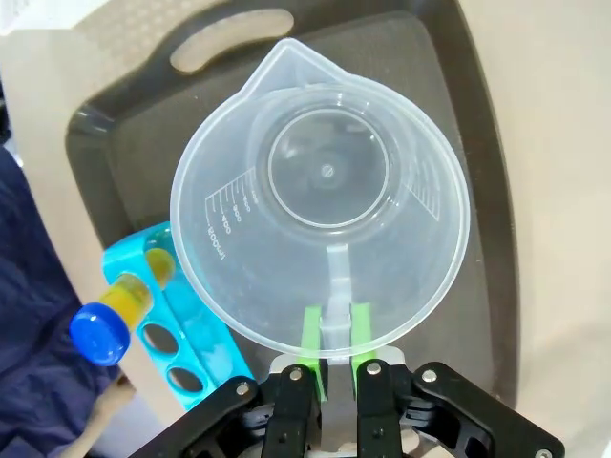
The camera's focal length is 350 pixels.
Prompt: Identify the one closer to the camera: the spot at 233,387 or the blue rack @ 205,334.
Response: spot at 233,387

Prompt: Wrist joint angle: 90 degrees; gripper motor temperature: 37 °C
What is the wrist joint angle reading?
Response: 90 degrees

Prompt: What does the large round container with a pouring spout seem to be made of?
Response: It seems to be made of translucent plastic.

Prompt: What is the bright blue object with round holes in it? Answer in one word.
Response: Rack

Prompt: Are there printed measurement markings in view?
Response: Yes, there are printed measurement markings in view.

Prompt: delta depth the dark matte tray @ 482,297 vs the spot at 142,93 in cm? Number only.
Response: 4.2

